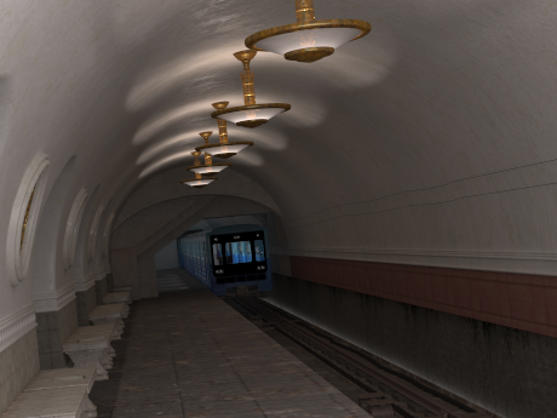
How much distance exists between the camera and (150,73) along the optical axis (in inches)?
488

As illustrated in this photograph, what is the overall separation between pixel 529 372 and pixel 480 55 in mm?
4363

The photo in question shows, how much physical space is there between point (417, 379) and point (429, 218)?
350 centimetres

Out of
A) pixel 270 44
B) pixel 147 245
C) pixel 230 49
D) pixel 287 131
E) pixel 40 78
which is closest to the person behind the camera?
pixel 40 78

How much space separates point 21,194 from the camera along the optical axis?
901cm

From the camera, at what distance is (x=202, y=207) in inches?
1382

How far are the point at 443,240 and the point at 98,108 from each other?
6.42 meters

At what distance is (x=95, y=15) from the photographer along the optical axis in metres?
7.72

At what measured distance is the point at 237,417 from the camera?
10224 millimetres

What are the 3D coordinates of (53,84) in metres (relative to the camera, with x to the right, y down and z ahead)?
(-1.74, -0.97, 8.24)

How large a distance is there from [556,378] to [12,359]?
6.36m

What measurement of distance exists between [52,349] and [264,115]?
4.10 m

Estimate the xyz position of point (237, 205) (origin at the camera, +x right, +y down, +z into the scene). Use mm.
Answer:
(-1335, -118, 35256)

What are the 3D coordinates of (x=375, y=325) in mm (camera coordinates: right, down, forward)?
(1952, 2358, 22086)

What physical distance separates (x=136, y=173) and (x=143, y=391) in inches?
543

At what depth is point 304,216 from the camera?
28773mm

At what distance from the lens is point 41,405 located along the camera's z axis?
28.0 feet

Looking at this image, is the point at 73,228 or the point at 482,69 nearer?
the point at 482,69

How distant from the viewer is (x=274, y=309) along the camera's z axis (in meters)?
38.1

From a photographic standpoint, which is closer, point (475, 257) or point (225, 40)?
point (225, 40)

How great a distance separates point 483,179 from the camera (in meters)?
13.5

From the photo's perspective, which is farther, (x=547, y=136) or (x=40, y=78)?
(x=547, y=136)

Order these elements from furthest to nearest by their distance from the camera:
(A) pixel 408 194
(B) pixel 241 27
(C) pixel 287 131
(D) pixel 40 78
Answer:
(C) pixel 287 131, (A) pixel 408 194, (B) pixel 241 27, (D) pixel 40 78
